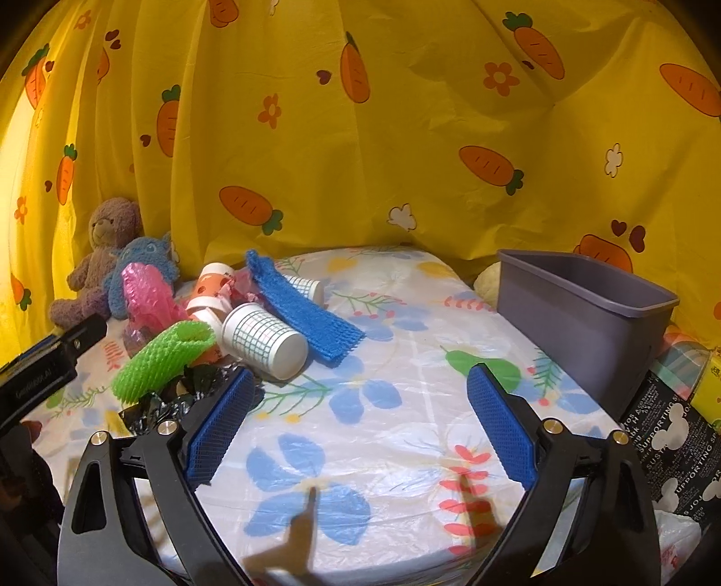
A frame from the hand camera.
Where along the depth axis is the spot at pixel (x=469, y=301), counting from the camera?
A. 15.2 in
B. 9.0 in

A

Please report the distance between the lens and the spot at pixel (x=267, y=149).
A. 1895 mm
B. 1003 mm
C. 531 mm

C

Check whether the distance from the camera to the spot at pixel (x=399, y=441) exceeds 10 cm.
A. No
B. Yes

B

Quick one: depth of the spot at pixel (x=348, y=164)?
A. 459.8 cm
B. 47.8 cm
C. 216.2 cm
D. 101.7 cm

B

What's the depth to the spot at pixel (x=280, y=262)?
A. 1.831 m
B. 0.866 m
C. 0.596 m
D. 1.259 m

C

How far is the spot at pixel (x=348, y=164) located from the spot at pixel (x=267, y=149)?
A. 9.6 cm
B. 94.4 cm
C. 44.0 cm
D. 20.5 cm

D

